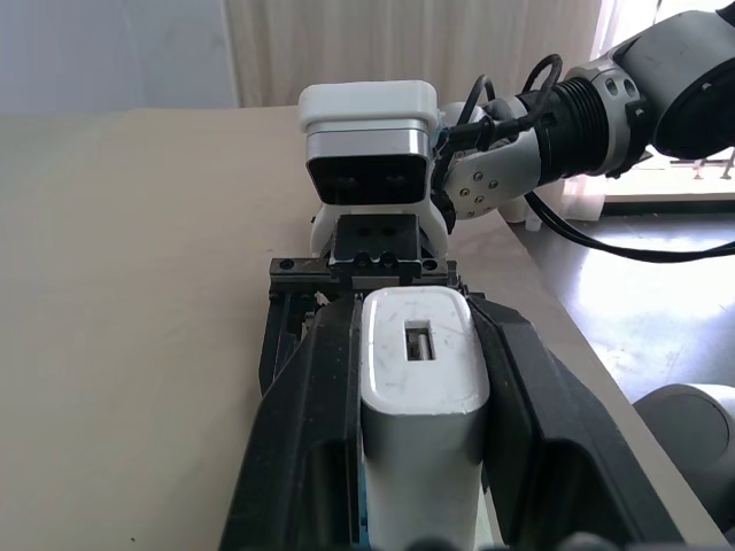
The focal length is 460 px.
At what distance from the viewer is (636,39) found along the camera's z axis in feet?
0.856

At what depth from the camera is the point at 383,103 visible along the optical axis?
14.8cm

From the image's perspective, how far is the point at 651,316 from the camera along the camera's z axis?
1376 millimetres

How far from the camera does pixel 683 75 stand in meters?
0.237

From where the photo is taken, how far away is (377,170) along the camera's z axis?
15.5 cm

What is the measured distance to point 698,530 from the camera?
0.144 metres

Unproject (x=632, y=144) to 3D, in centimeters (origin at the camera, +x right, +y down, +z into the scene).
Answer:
(15.3, -7.8, 26.0)

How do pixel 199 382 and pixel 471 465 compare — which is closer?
pixel 471 465

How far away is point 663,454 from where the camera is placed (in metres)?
0.170

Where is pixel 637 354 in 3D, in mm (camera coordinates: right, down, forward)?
(746, 212, 1239)

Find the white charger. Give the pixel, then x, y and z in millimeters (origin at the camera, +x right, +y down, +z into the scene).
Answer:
(418, 366), at (9, 15, 77)

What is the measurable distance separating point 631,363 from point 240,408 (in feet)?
4.225

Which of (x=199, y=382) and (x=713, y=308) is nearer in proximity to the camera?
(x=199, y=382)

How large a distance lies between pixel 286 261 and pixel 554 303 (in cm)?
15.5

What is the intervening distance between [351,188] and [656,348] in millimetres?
1385

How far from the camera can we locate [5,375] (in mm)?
202

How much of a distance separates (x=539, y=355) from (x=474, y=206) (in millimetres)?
216

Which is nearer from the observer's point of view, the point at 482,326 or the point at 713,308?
the point at 482,326
